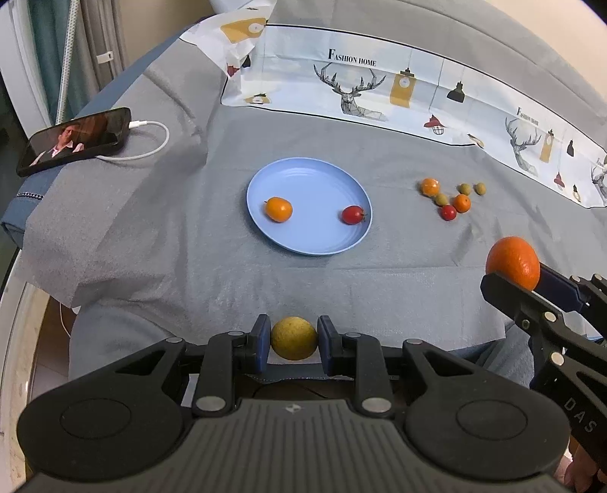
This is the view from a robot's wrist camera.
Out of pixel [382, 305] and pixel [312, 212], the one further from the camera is pixel [312, 212].
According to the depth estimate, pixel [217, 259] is 363 millimeters from the camera.
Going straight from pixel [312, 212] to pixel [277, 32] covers 475 millimeters.
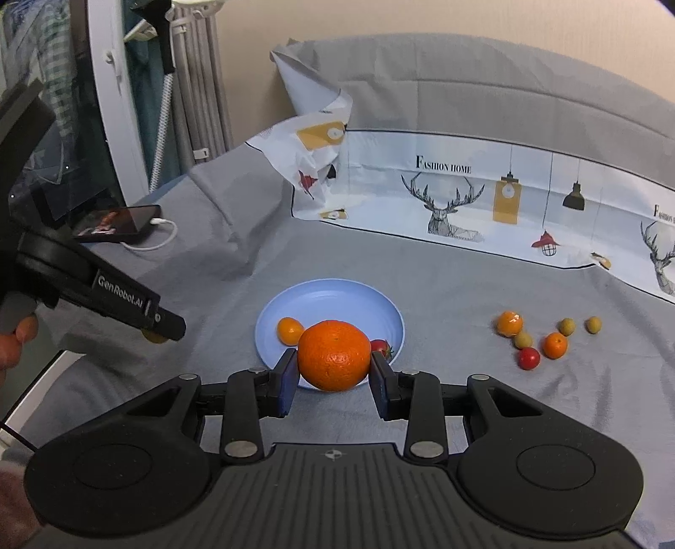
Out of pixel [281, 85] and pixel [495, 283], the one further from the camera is pixel [281, 85].
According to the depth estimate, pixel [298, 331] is 390 millimeters from the camera.
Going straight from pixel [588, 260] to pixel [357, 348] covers 604 millimeters.
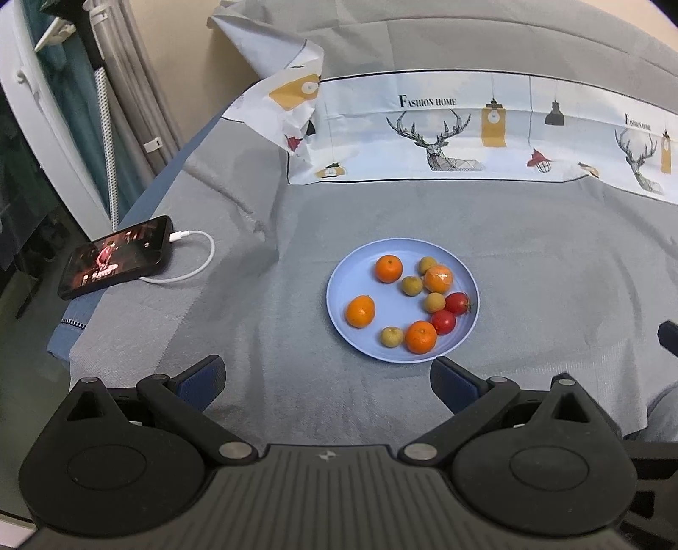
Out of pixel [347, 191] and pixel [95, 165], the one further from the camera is pixel [95, 165].
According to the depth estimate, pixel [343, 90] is 564 millimeters from the camera.
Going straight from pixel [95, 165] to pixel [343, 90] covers 694 millimeters.
